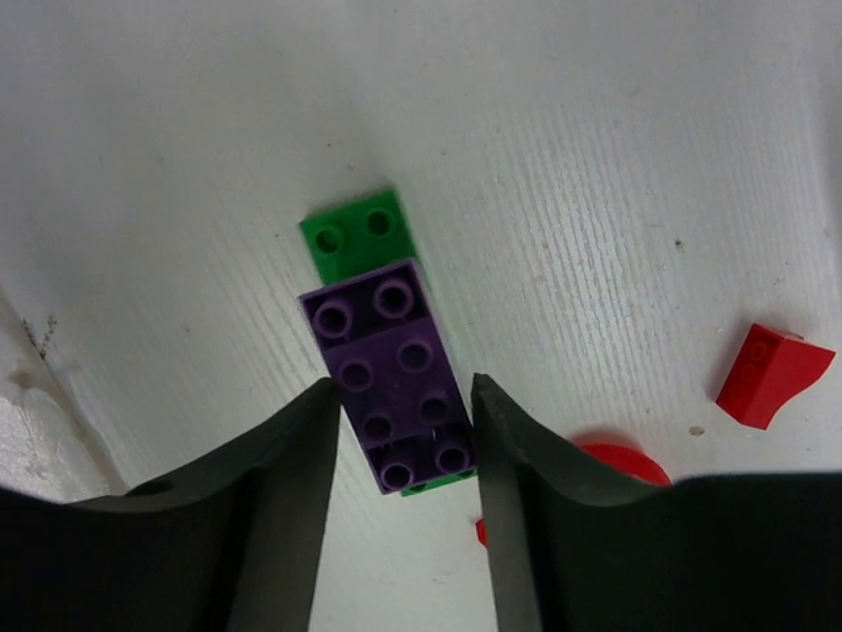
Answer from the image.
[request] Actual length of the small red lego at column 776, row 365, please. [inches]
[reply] About 1.3 in.
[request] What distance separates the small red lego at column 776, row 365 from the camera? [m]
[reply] About 0.164 m.
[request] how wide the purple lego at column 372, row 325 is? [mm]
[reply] About 29 mm.
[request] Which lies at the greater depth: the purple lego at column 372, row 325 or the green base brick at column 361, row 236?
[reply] The green base brick.
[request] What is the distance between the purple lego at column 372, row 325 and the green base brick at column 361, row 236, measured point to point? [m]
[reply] About 0.036 m.
